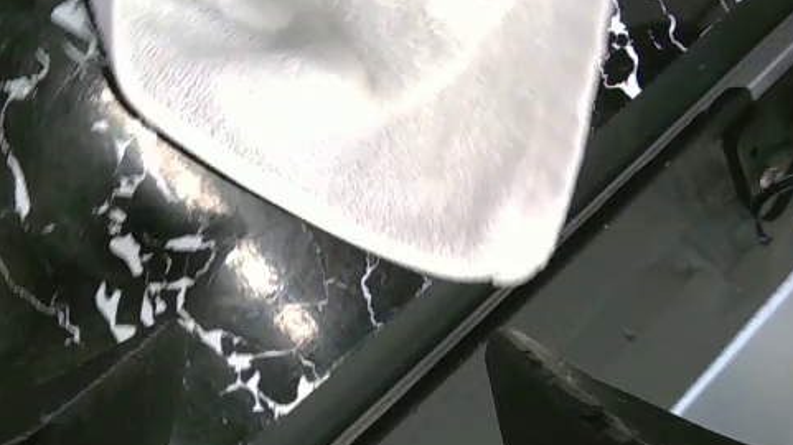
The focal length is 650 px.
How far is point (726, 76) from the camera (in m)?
0.337
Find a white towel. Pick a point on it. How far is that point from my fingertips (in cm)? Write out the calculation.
Where the fingertips would meet: pixel (335, 348), depth ≈ 14.9 cm
White towel: pixel (365, 40), depth ≈ 21.7 cm
Ahead = object depth - fingertip depth = 21.7 - 14.9 = 6.8 cm
Right of the fingertips ≈ 0.9 cm
Down from the fingertips ≈ -9.5 cm
Total distance = √(ahead² + right² + down²) = √(6.8² + 0.9² + (-9.5)²) = 11.7 cm
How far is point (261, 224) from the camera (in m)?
0.235
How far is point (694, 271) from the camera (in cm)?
33.8
